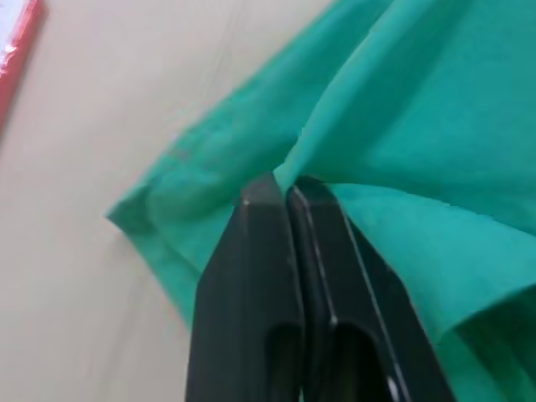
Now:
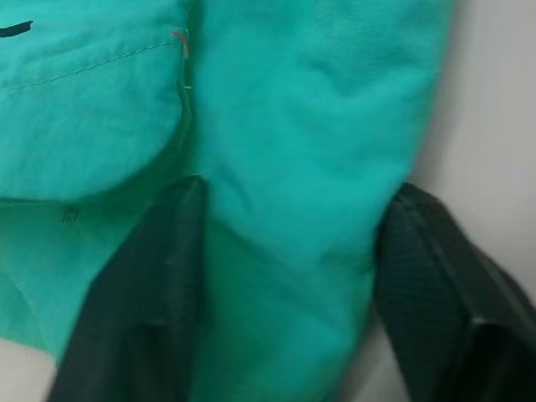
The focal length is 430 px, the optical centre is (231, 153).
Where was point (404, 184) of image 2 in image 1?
on the gripper
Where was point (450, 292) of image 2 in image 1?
on the gripper
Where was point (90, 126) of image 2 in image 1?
out of view
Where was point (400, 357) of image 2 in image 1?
on the gripper
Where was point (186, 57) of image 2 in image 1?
out of view
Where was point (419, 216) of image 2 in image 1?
on the gripper
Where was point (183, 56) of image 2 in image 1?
out of view
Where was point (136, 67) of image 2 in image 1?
out of view
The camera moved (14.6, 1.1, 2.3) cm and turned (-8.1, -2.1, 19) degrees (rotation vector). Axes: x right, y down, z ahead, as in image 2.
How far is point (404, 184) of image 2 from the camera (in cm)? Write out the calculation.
In image 1: it moves with the camera, so can't triangulate
Depth by eye ≈ 8.0 cm
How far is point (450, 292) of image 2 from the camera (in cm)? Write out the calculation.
In image 1: it moves with the camera, so can't triangulate
Depth by eye ≈ 6.3 cm
